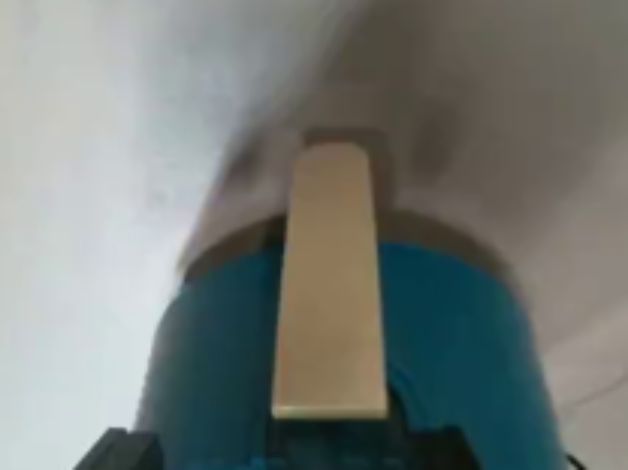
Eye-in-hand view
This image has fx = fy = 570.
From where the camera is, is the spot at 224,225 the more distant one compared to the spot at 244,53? Yes
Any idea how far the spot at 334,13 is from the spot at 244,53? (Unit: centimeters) Roughly 3.9 cm
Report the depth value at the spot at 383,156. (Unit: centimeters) Roughly 26.4 cm
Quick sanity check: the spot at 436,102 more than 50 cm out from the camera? No
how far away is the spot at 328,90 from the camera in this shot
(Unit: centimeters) Roughly 24.2 cm
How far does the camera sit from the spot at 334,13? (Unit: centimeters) Roughly 22.0 cm
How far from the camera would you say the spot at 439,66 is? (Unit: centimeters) Roughly 23.3 cm
